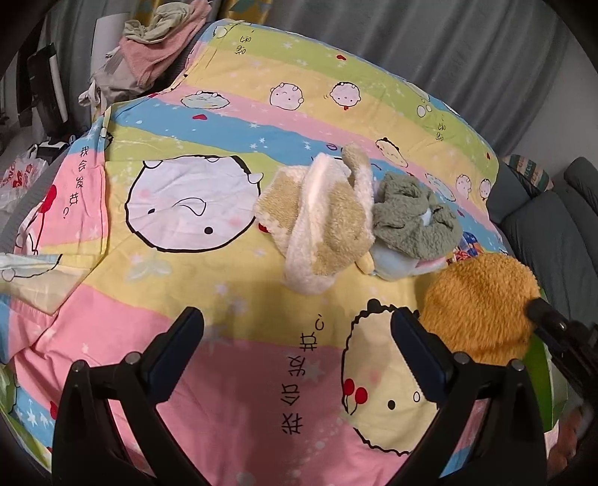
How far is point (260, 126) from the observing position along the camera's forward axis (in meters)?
0.356

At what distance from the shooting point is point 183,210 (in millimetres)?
199

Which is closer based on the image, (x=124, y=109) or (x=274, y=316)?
(x=274, y=316)

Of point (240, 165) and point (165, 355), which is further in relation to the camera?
point (240, 165)

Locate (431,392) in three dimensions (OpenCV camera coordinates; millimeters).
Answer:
(48, 54, 61)

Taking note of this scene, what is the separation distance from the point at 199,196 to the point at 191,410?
0.635ft

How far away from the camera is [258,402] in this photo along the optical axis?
122 mm

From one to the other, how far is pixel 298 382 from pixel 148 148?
30.6 cm

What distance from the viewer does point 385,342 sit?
183mm

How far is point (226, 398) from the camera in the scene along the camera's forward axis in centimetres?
11.8

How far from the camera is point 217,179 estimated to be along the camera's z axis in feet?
0.779

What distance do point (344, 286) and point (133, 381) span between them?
18.5 cm

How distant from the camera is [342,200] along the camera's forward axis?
171 millimetres

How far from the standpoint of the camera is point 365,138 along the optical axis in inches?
19.25

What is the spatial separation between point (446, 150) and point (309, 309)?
0.625 meters

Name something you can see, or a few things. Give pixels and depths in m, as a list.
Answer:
- bed [239,392]: 0.123 m
- pale blue plush [392,261]: 0.195 m
- cream plush [321,221]: 0.171 m
- green plush [415,222]: 0.165 m

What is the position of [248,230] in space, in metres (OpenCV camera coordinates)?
(-0.049, -0.014, 0.216)

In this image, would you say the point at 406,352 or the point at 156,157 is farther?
the point at 156,157
